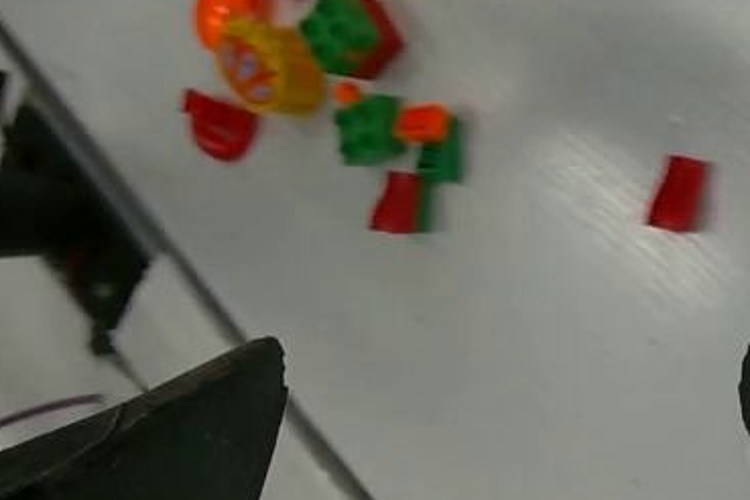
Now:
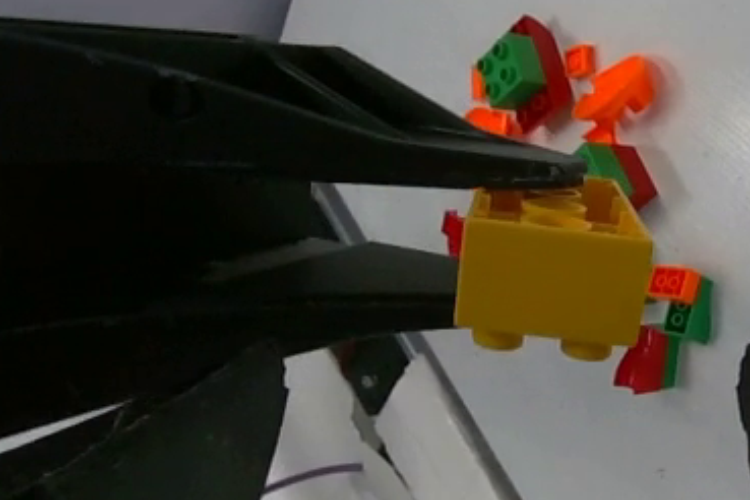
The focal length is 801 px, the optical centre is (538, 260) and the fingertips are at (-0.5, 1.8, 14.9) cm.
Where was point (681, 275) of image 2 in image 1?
[428, 113]
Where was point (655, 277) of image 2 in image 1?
[402, 118]
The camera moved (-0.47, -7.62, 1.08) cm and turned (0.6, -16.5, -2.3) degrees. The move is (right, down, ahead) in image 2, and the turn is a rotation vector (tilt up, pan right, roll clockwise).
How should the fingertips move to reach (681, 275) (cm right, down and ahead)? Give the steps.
Match in image 1: (428, 113)
Lens distortion: small
Without the rotation = (428, 113) rotated by (-0.6, 16.5, 2.3) degrees = (666, 122)
Shift in y = 122 - 275 = -153 px
Pixels from centre = 122 - 260 = -138 px
Depth = (focal length * move down - pixels from centre * move ahead) / shift = (801 * (-7.62) - (-138) * 1.08) / (-153) = (-6103.62 - (-149.04)) / (-153) = -5954.58 / (-153) = 38.9 cm
Right of the camera = (x - centre x) * depth / focal length = (681 - 538) * 38.9 / 801 = 6.9 cm
Down from the camera = (y - centre y) * depth / focal length = (275 - 260) * 38.9 / 801 = 0.7 cm
Offset = (right, down, depth) - fingertips = (6.9, 0.7, 38.9) - (-0.5, 1.8, 14.9) = (7.4, -1.1, 24.0) cm
Between the fingers? no
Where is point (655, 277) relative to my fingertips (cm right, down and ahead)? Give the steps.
Match in image 1: (402, 118)
Lens distortion: small
Without the rotation = (402, 118) rotated by (-0.6, 16.5, 2.3) degrees = (640, 127)
Shift in y = 127 - 277 = -150 px
Pixels from centre = 127 - 260 = -133 px
Depth = (focal length * move down - pixels from centre * move ahead) / shift = (801 * (-7.62) - (-133) * 1.08) / (-150) = (-6103.62 - (-143.64)) / (-150) = -5959.98 / (-150) = 39.7 cm
Right of the camera = (x - centre x) * depth / focal length = (655 - 538) * 39.7 / 801 = 5.8 cm
Down from the camera = (y - centre y) * depth / focal length = (277 - 260) * 39.7 / 801 = 0.8 cm
Offset = (right, down, depth) - fingertips = (5.8, 0.8, 39.7) - (-0.5, 1.8, 14.9) = (6.3, -1.0, 24.8) cm
Between the fingers? no
